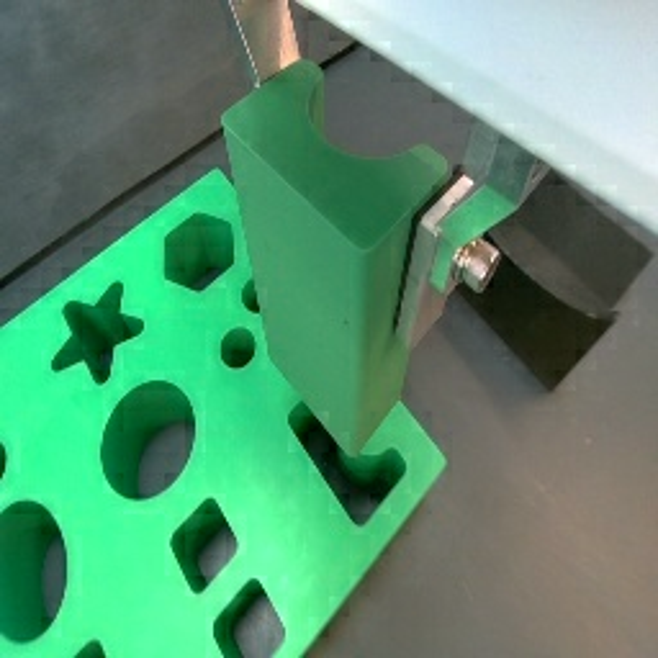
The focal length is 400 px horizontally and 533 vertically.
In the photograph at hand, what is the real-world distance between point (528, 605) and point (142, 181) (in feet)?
1.260

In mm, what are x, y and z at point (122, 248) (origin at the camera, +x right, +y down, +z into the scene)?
(-138, -44, 278)

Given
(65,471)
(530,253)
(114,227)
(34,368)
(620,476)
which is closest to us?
(65,471)

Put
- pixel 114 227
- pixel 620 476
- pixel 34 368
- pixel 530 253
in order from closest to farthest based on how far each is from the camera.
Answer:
pixel 34 368, pixel 620 476, pixel 530 253, pixel 114 227

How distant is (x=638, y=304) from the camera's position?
0.318 meters

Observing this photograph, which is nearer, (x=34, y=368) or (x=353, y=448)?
(x=353, y=448)

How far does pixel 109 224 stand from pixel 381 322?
0.313m

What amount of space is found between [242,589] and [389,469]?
9.7 centimetres

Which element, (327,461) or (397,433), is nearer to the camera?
(397,433)

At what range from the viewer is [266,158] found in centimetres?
11.2

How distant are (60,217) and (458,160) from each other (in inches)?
14.00

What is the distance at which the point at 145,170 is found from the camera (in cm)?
36.1

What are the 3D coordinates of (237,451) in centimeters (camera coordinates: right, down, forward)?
(-4.6, 5.0, 22.3)

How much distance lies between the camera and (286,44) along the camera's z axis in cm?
13.2

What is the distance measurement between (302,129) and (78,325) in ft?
0.720

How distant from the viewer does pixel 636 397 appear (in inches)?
11.33

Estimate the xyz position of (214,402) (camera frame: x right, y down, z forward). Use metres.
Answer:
(-0.062, 0.031, 0.234)

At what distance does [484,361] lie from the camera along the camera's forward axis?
0.983ft

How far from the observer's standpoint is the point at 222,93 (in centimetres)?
38.3

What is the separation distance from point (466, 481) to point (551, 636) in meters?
0.077

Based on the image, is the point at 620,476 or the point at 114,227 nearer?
the point at 620,476

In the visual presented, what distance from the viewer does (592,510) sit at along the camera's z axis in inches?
10.16

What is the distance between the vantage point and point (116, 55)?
1.112 feet
